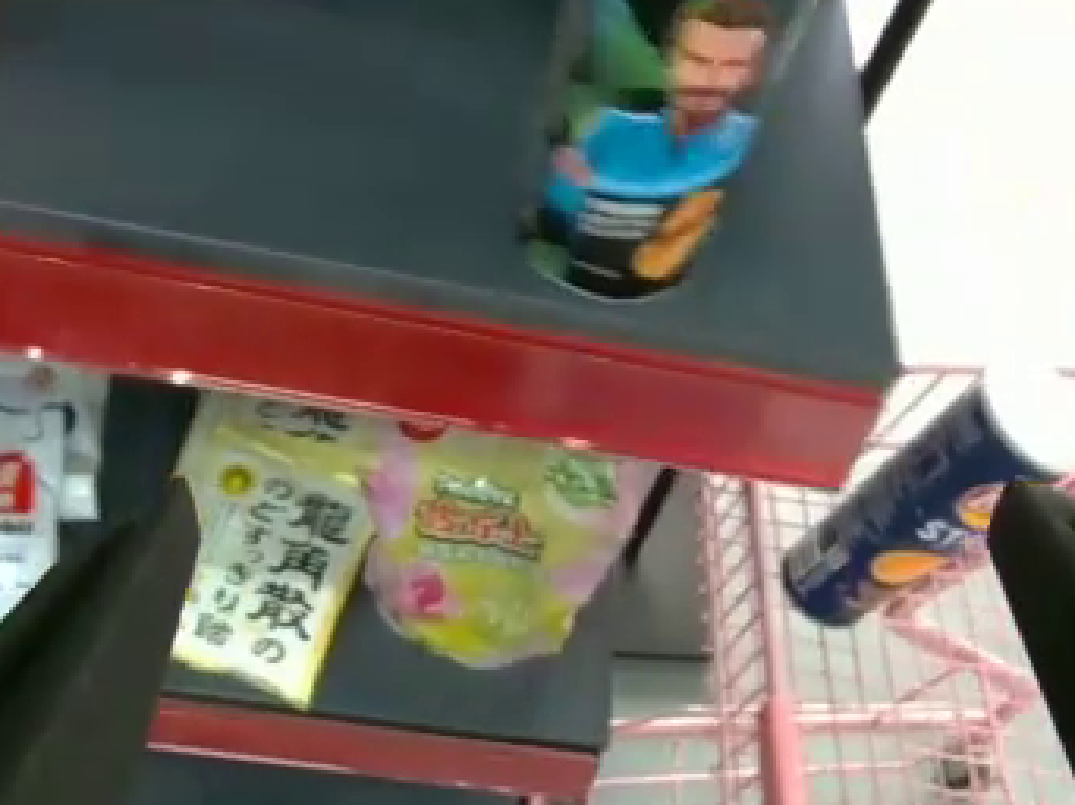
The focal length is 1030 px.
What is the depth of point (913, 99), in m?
2.08
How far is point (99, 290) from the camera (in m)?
0.32
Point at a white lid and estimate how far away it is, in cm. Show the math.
Position in the image: (1045, 419)
Edge pixels: (1015, 365), (1070, 474)
Span in the image = √((1070 - 1015)² + (474 - 365)²) = 122 px
Real span ≈ 6.2 cm
Distance from the camera = focal length × real span / span in the image = 1030 × 6.2 / 122 = 52.3 cm
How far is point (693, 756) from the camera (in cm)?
125.9
